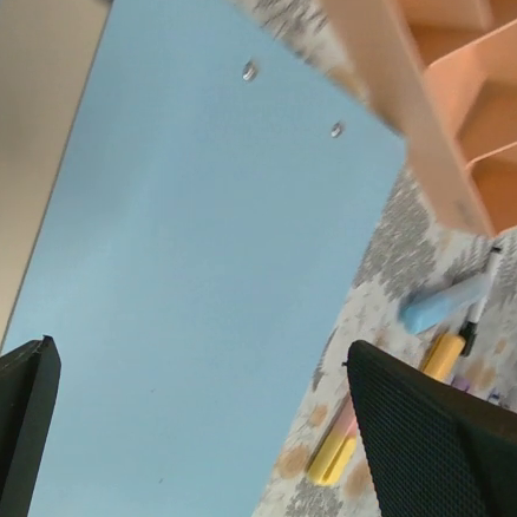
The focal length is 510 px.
Operator: Please estimate the fingertips' distance from the thin teal plastic folder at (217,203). In cm, please. Leave out the unit.
Robot: 11.6
